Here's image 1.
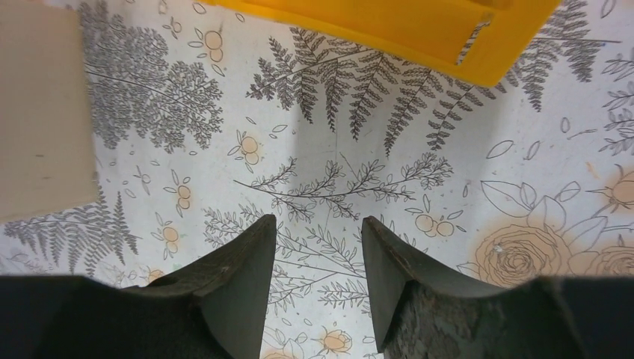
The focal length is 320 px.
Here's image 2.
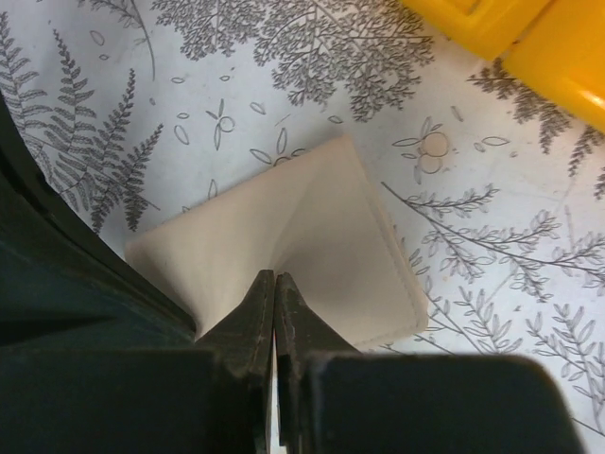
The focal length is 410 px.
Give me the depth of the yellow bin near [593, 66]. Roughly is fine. 12 centimeters.
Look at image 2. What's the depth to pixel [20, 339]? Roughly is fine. 12 centimeters.
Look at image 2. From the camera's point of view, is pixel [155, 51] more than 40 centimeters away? No.
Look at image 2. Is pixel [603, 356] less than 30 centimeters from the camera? Yes.
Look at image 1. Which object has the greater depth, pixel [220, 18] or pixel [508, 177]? Pixel [220, 18].
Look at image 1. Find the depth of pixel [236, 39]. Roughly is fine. 17 centimeters.
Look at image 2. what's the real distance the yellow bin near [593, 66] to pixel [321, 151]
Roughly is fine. 9 centimeters.
